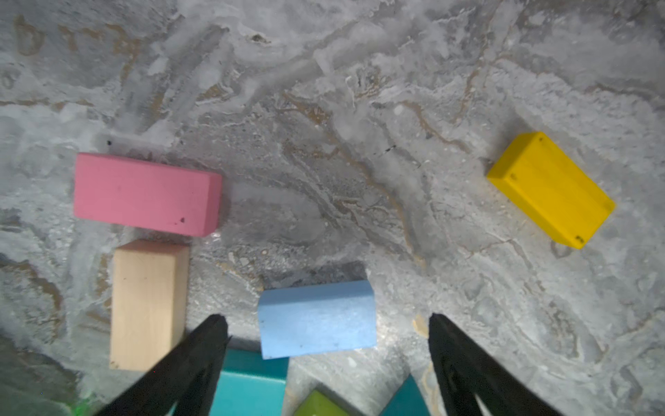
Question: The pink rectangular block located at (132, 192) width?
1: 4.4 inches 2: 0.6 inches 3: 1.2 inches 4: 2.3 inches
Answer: 3: 1.2 inches

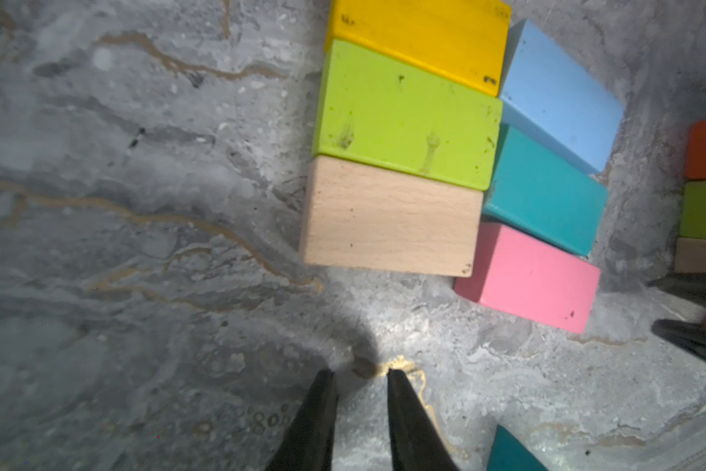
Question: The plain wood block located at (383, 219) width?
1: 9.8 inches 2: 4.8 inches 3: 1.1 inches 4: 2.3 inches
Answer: 3: 1.1 inches

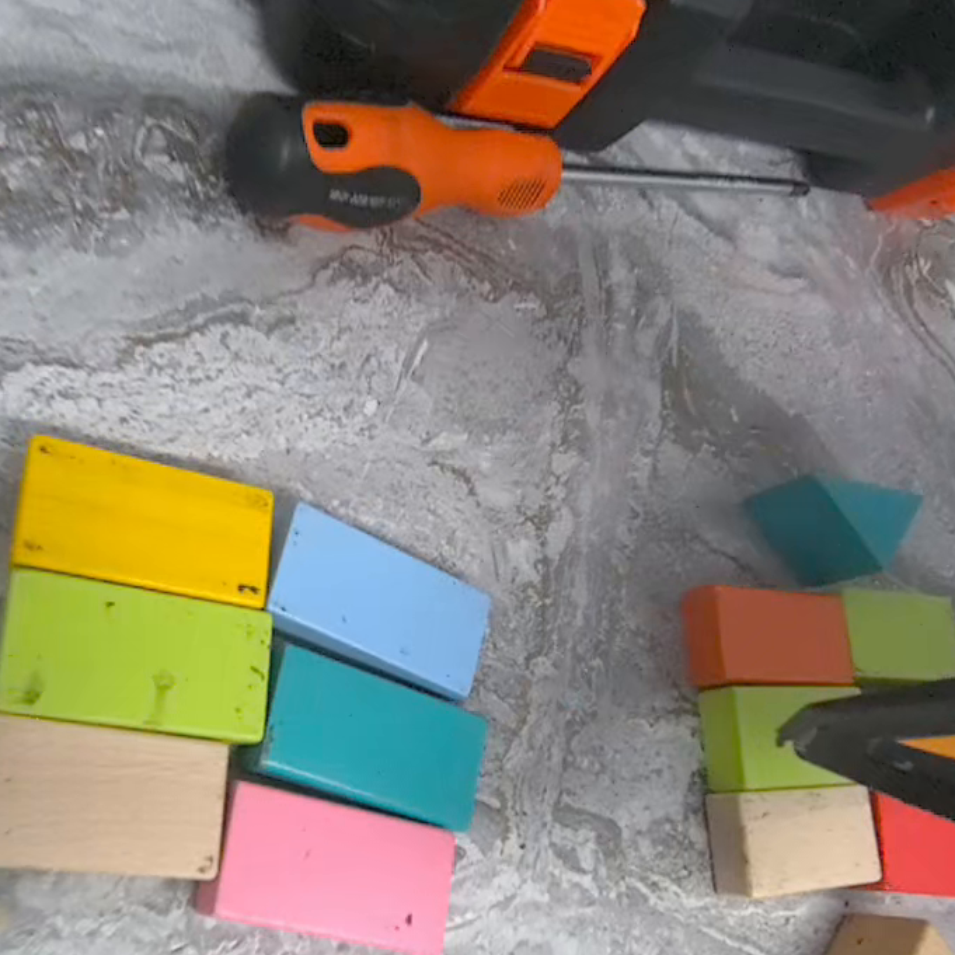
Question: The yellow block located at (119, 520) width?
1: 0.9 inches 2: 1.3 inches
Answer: 1: 0.9 inches

